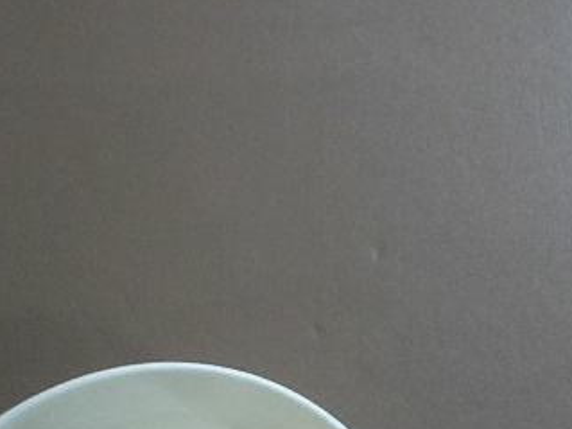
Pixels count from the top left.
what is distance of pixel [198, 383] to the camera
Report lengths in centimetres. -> 18.0 centimeters
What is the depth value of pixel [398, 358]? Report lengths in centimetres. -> 23.9 centimeters
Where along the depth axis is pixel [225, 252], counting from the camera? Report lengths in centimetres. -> 23.3 centimeters
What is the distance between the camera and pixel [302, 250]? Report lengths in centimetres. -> 23.9 centimeters
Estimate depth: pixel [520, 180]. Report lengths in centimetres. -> 26.6 centimeters
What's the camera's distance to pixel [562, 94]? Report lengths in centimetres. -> 28.0 centimeters
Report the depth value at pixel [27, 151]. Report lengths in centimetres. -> 22.5 centimeters
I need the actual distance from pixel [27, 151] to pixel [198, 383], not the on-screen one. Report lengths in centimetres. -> 8.7 centimeters
